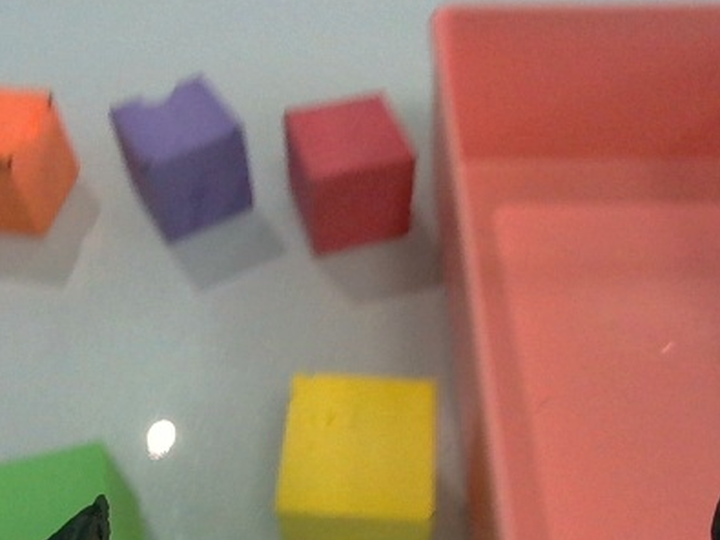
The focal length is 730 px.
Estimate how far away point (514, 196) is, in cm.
44.6
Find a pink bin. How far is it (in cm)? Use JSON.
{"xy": [671, 179], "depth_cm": 44.9}
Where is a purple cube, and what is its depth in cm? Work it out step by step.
Pixel: (185, 152)
Endpoints: (166, 99), (211, 222)
Size in pixels = √((211 − 166)² + (222 − 99)²) = 131 px
Real size ≈ 7.4 cm
Depth = focal length × real size / size in pixels = 730 × 7.4 / 131 = 41.2 cm
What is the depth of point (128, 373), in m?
0.39
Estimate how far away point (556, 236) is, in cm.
42.7
